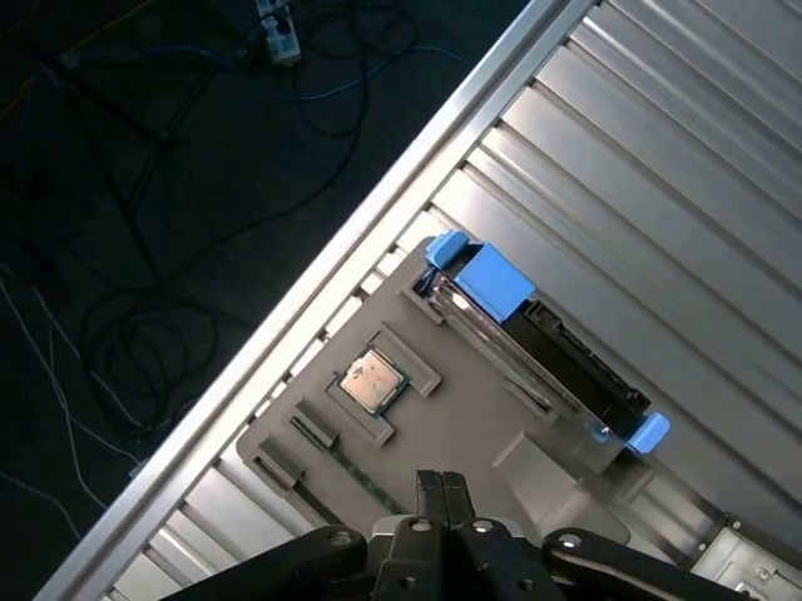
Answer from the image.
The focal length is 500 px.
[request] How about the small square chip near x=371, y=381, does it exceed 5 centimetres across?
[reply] No
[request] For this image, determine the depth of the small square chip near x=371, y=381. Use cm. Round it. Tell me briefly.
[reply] From the viewpoint of this photo, the small square chip near x=371, y=381 is 33 centimetres away.
